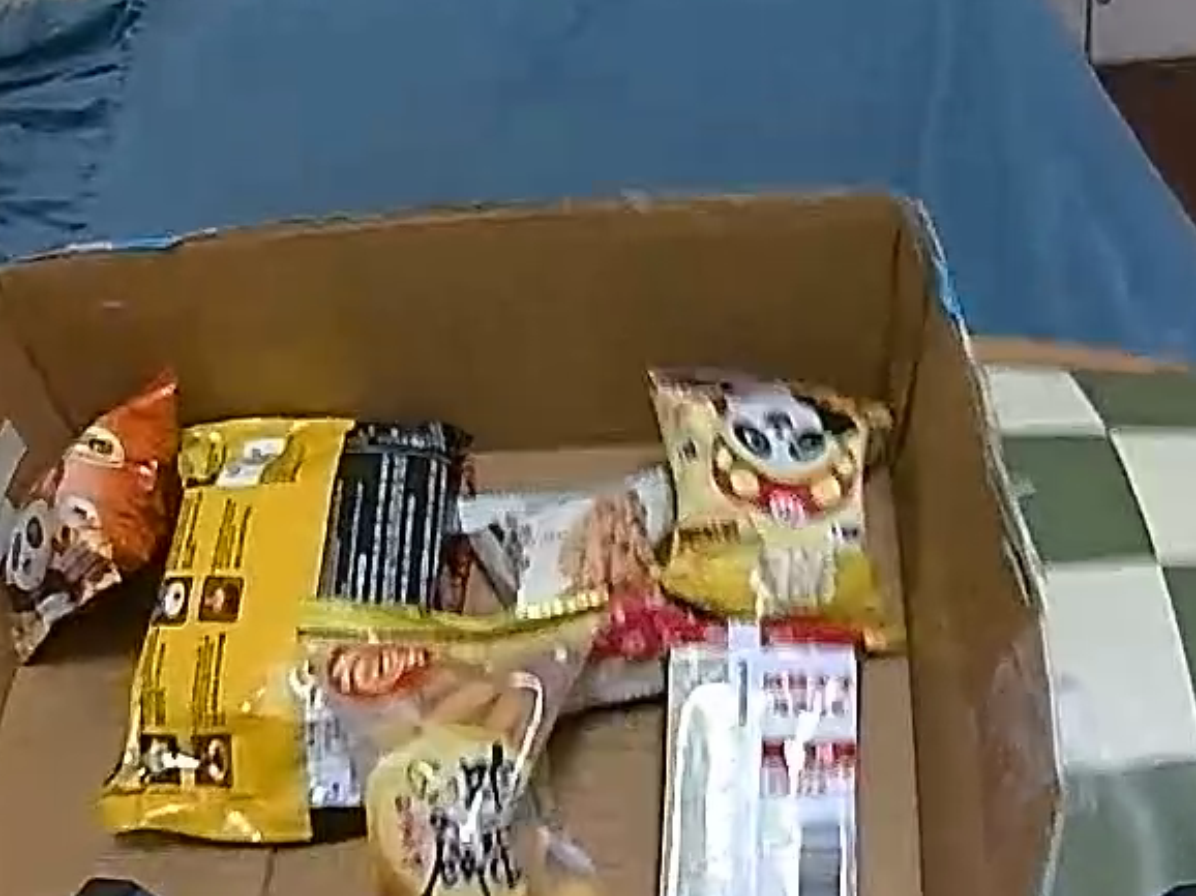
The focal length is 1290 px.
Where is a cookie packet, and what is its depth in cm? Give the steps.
Position in the image: (766, 458)
Edge pixels: (671, 516), (865, 507)
Size in pixels = √((865 − 671)² + (516 − 507)²) = 194 px
Physical size ≈ 5.9 cm
Depth = focal length × physical size ÷ size in pixels = 1290 × 5.9 ÷ 194 = 39.2 cm
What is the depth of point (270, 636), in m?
0.380
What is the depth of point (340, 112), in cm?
127.7
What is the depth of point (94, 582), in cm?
38.6
